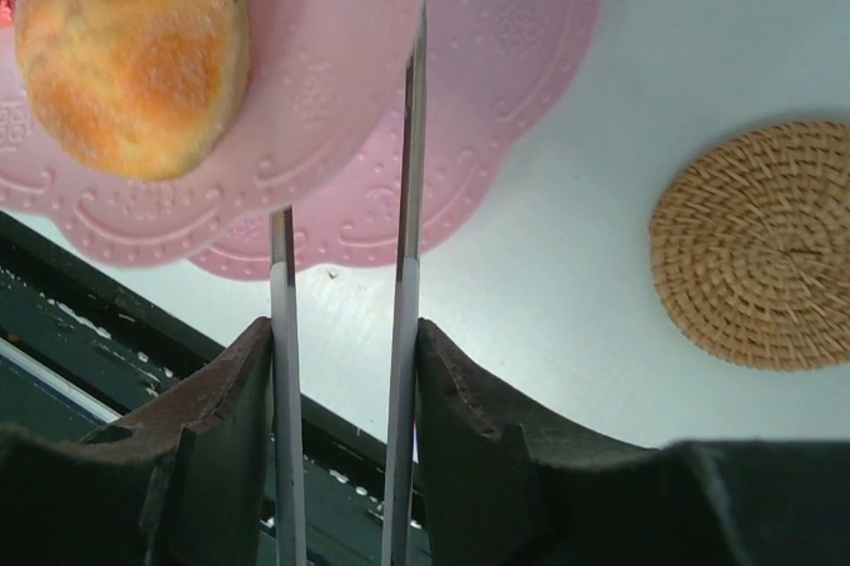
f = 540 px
If you counted objects on each side of the photo's vertical midline, which side's count, right or left, would leave out the tan coaster seen at column 765, row 216? Format: JSON
Answer:
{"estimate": "left"}
Suppose someone nudged the orange biscuit closer to the gripper. In the camera's view, would it shift left or right? Format: JSON
Answer:
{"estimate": "right"}
Facing the same way as the lens, would the orange biscuit be off to your left or right? Format: JSON
Answer:
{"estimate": "left"}
Which way should the tan coaster seen at column 765, row 216 be pushed to move it toward the nearest side edge of the photo, right or left? Format: JSON
Answer:
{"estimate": "right"}
